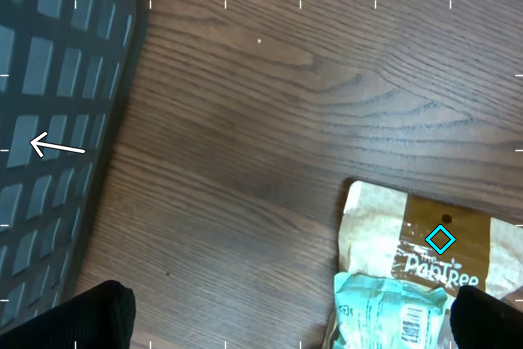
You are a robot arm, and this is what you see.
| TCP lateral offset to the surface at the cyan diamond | 11.3 centimeters to the right |
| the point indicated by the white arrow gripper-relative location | 12.6 centimeters to the left; 1.9 centimeters up; 8.3 centimeters forward |
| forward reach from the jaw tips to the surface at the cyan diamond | 13.0 centimeters |
